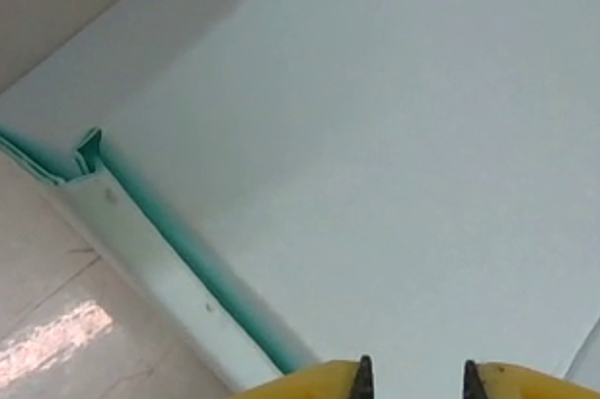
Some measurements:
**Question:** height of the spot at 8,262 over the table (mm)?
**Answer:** 0 mm

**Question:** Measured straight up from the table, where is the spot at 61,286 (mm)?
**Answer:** 0 mm

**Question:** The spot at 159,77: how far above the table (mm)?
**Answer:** 40 mm

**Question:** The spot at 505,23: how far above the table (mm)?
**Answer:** 48 mm

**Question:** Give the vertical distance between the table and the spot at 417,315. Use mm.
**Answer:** 52 mm

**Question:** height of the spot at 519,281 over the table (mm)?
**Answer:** 56 mm

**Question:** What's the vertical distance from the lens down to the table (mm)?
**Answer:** 136 mm

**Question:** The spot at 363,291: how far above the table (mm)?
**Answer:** 50 mm

